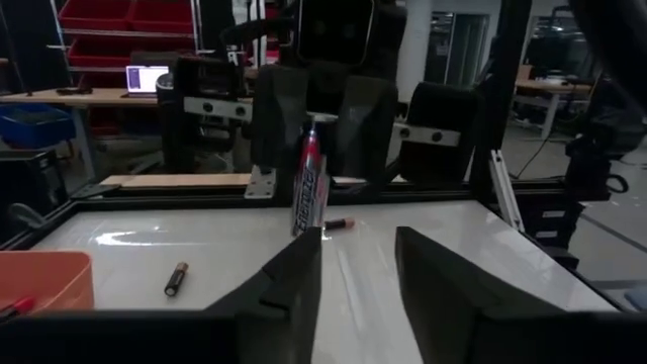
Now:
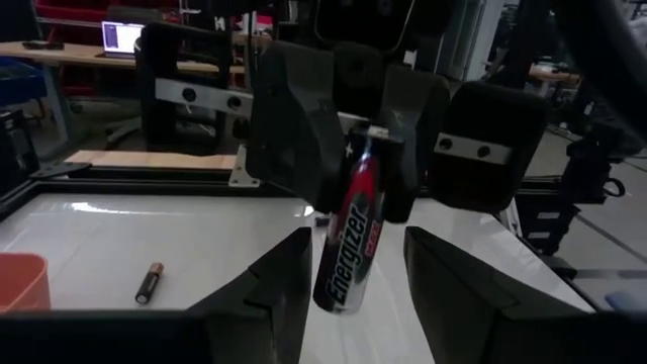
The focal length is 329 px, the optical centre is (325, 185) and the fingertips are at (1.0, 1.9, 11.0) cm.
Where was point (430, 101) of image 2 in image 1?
[382, 99]
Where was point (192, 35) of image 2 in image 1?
[209, 64]
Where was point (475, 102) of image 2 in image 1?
[428, 99]
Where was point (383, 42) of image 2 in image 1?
[351, 59]
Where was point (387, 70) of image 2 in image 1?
[348, 78]
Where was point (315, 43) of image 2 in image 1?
[297, 64]
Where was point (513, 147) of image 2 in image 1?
[460, 131]
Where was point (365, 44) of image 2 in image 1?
[335, 61]
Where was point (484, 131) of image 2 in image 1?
[436, 121]
